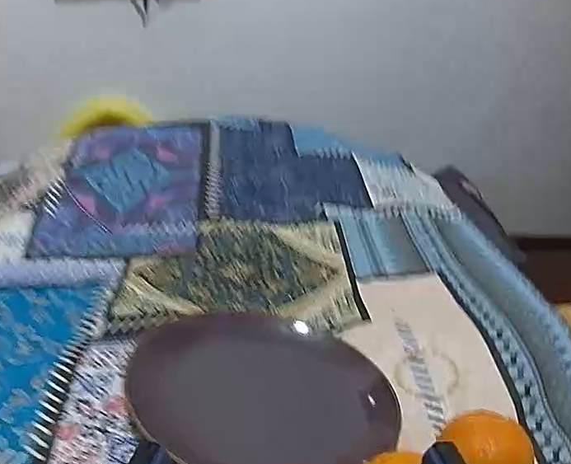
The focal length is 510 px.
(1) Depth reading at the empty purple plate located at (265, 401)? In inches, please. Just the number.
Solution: 13.5
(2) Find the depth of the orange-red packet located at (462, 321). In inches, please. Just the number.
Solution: no orange-red packet in view
